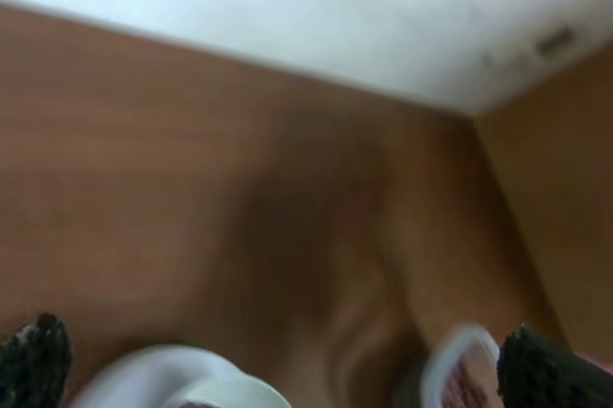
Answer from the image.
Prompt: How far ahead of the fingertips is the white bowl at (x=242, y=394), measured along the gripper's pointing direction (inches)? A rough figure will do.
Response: 5 in.

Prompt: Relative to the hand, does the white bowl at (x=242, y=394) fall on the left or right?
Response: Left.

